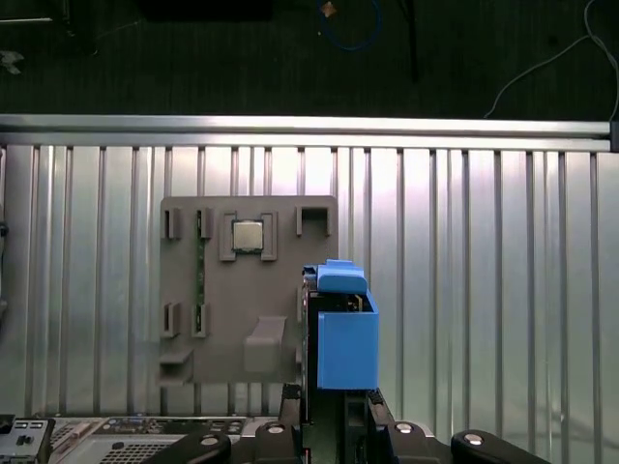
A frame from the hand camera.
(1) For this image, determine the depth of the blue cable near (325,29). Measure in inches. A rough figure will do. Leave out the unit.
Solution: 51
